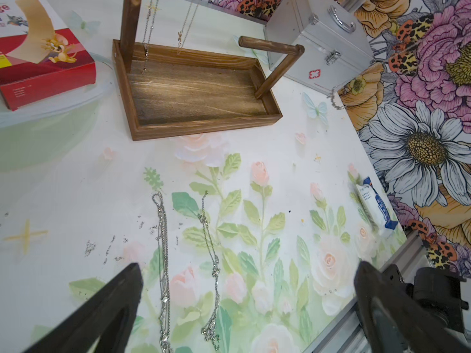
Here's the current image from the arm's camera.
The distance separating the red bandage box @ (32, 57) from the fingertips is thirty-five centimetres.
